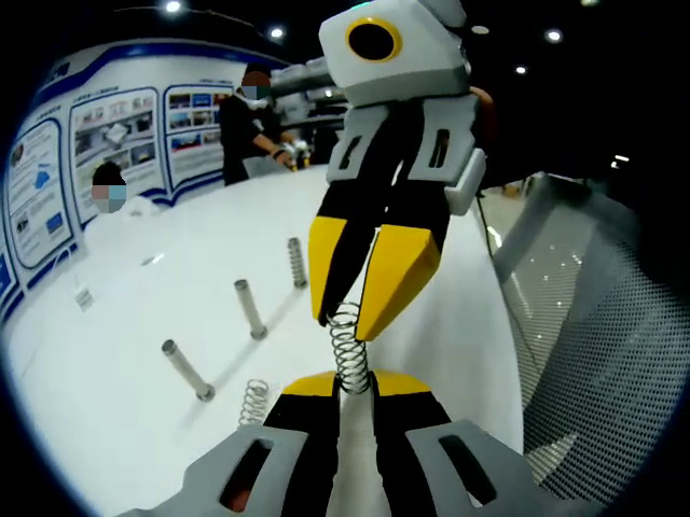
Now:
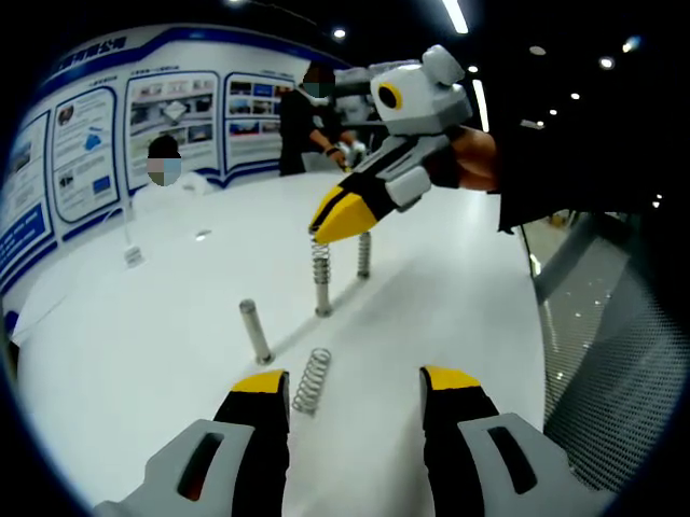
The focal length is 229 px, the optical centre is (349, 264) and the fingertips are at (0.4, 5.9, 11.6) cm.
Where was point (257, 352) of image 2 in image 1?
[196, 390]
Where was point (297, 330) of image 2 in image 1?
[235, 357]
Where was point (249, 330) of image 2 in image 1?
[179, 369]
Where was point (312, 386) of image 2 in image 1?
[252, 420]
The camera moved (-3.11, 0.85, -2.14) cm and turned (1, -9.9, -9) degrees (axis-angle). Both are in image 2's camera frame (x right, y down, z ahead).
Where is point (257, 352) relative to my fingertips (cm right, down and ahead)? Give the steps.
In image 1: (196, 390)
Lens distortion: too large to triangulate
Depth by eye ≈ 16.0 cm
Right of the camera ≈ -7.3 cm
Down from the camera ≈ 6.9 cm
From the fingertips = (right, down, depth) - fingertips = (-7.3, 6.9, 16.0) - (0.4, 5.9, 11.6) = (-7.7, 1.0, 4.4) cm
Between the fingers? no
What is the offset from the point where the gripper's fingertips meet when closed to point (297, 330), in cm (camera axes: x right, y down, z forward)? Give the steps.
In image 1: (235, 357)
Lens distortion: too large to triangulate
Depth by eye ≈ 20.2 cm
Right of the camera ≈ -4.9 cm
Down from the camera ≈ 6.1 cm
From the fingertips = (right, down, depth) - fingertips = (-4.9, 6.1, 20.2) - (0.4, 5.9, 11.6) = (-5.3, 0.2, 8.6) cm
Between the fingers? no
